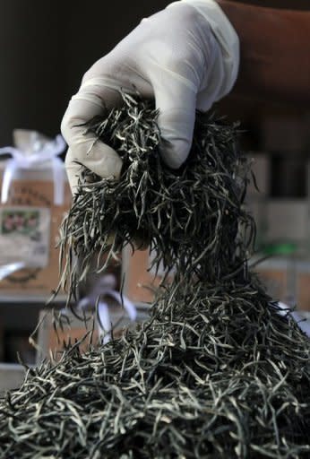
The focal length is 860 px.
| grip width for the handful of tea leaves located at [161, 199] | 11.5 cm |
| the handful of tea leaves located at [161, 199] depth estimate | 54.3 cm |
